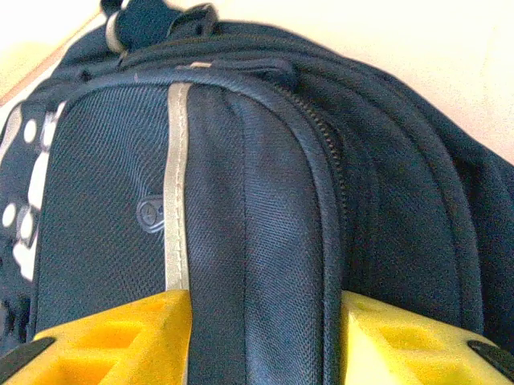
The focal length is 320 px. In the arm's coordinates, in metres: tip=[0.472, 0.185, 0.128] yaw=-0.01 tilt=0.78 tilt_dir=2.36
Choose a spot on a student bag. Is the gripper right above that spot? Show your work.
Student bag: pixel (242, 200)
Going straight down, the gripper lands at: (260, 305)
Gap right in the image ≈ -0.004 m
Gap up in the image ≈ 0.031 m
Image right, in the arm's axes = (cos(yaw), sin(yaw)) = (cos(-0.01), sin(-0.01)) = (1.000, -0.010)
Image up, in the arm's axes = (-sin(yaw), cos(yaw)) = (0.010, 1.000)
Move = gap right * image right + gap up * image up = -0.004 * (1.000, -0.010) + 0.031 * (0.010, 1.000) = (-0.004, 0.031) m
Target = tip + move = (0.472, 0.185) + (-0.004, 0.031) = (0.468, 0.216) m
Length of the move = sqrt((-0.004)^2 + 0.031^2) = 0.031 m
Lined up (within 0.02 m)? 0.031 >= 0.02, so no
